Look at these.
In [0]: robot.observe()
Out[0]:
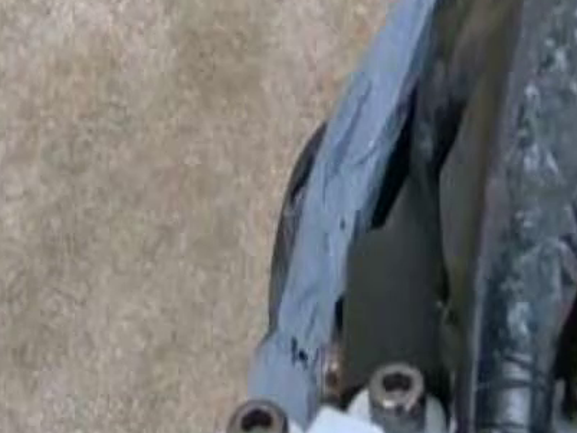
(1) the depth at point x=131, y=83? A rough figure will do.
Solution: 36 cm
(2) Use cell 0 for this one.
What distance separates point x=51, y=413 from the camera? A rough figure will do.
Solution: 32 cm
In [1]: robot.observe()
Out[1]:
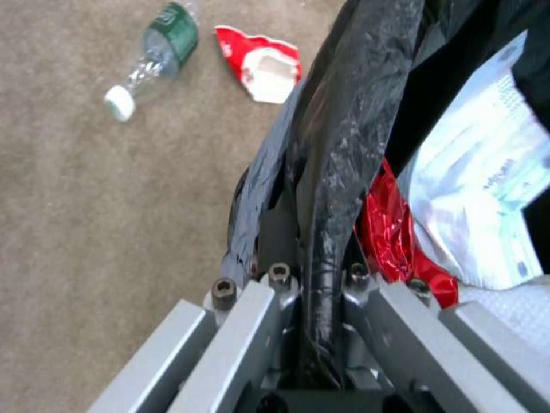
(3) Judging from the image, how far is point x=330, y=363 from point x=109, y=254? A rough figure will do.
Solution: 34 cm
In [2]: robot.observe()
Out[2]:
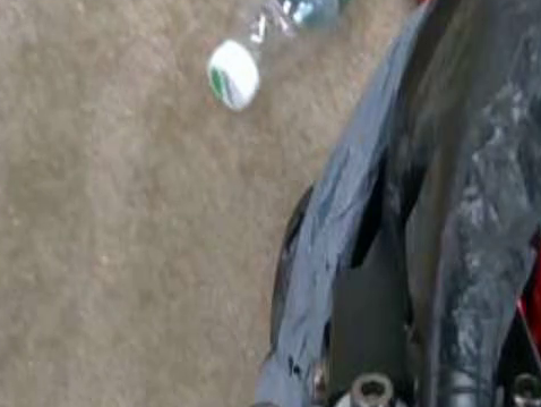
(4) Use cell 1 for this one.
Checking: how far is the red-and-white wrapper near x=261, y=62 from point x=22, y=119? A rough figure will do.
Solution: 33 cm
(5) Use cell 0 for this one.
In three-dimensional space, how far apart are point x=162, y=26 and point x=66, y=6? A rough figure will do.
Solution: 4 cm
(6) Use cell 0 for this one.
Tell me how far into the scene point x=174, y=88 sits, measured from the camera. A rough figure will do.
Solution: 36 cm
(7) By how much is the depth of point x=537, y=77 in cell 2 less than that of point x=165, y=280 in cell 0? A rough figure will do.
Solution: 26 cm
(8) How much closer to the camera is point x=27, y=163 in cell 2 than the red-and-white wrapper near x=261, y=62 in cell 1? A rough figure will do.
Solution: 11 cm
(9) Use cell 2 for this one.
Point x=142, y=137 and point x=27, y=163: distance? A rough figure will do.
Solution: 7 cm
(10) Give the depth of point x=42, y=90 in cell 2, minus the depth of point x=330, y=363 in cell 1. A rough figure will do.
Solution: 30 cm
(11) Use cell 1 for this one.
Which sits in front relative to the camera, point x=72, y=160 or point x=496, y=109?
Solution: Point x=496, y=109
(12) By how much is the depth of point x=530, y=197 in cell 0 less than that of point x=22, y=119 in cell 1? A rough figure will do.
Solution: 25 cm
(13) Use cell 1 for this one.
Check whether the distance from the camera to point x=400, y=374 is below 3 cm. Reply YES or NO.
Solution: NO
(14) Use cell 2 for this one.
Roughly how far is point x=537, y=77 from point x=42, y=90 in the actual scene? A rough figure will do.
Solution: 36 cm
